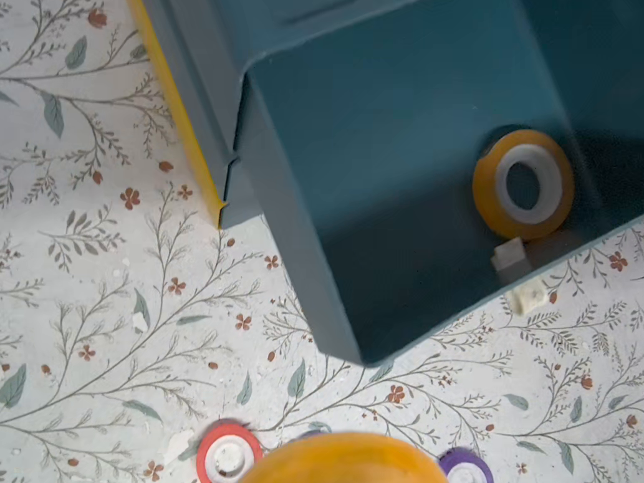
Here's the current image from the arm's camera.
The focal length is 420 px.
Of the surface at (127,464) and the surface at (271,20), the surface at (271,20) is higher.
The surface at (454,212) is 15 centimeters above the work surface.
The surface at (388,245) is 15 centimeters above the work surface.
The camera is 35 centimeters above the work surface.
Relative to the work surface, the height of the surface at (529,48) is 15 centimeters.
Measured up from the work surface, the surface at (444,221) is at 15 centimeters.
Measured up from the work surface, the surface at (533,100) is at 15 centimeters.
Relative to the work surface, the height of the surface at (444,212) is 15 centimeters.
